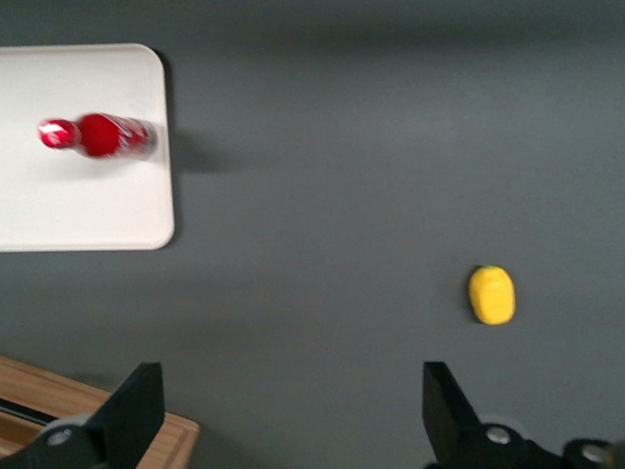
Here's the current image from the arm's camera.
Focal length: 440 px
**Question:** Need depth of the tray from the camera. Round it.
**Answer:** Roughly 59 cm

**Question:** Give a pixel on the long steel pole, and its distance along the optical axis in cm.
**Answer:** Not in the image

